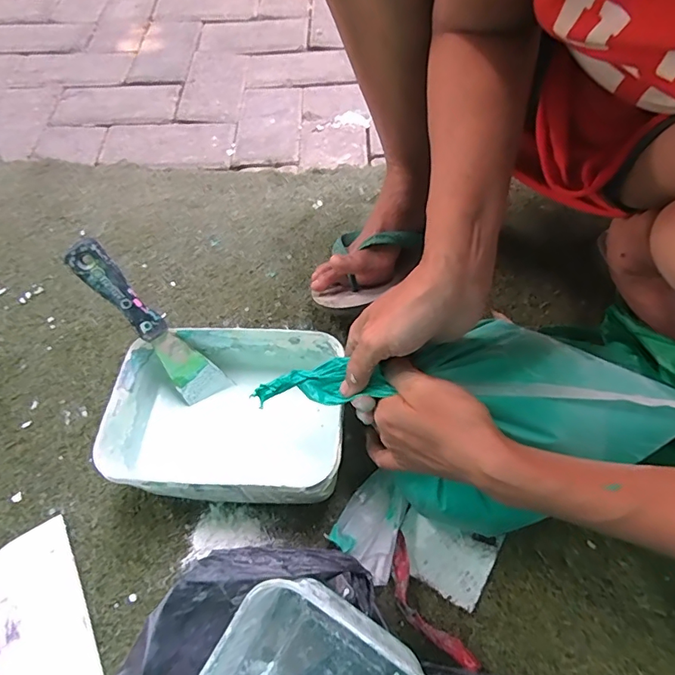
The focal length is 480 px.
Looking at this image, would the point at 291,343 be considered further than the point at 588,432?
Yes

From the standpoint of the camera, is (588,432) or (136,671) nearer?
(136,671)

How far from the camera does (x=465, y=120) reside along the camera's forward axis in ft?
1.059

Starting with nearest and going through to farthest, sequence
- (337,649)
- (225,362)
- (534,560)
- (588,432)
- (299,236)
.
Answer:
(337,649)
(588,432)
(534,560)
(225,362)
(299,236)

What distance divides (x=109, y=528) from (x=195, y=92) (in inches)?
27.48

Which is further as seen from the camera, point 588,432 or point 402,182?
point 402,182

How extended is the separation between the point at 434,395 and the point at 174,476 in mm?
262

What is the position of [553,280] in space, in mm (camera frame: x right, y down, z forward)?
(243, -64, 537)

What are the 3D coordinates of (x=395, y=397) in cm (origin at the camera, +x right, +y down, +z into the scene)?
(4.0, 4.1, 32.9)

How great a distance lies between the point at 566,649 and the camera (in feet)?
1.170

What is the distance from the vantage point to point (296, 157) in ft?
2.332

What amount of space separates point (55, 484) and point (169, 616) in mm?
231

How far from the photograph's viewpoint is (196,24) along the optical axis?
0.921 metres

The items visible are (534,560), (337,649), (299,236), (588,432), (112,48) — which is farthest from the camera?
(112,48)

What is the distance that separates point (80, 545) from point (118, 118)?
66.6 centimetres

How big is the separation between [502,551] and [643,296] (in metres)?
0.284

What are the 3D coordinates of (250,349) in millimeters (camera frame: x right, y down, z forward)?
(-82, 12, 449)

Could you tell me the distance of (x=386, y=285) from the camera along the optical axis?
1.653 feet

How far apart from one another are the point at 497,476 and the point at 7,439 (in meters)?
0.470

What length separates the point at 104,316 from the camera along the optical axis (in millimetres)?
548

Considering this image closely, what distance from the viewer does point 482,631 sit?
368 millimetres

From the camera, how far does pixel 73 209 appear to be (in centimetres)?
64.6

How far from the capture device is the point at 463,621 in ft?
1.221
